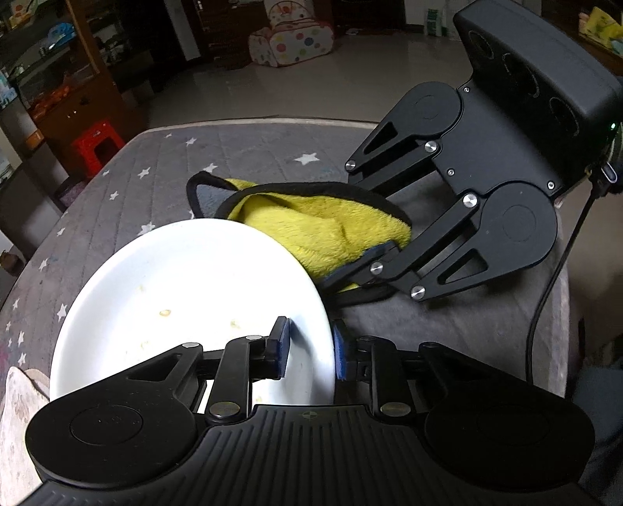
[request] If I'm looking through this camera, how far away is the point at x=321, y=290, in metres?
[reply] 0.176 metres
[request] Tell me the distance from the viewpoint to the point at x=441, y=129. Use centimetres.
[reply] 13.7 centimetres
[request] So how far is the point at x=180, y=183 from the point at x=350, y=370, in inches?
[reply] 12.1 inches
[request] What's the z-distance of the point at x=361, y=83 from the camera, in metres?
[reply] 2.036 metres
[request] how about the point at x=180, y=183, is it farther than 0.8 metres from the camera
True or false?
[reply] false
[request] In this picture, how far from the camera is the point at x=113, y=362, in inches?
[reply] 6.8 inches
